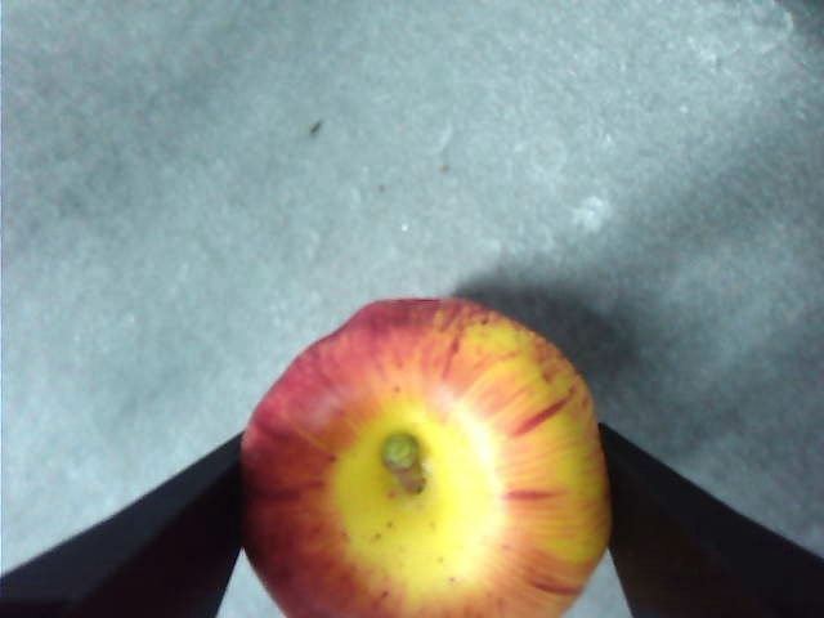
### tool tip to the apple at <425, 458>, distance please
Use metres. Format: JSON
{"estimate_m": 0.03}

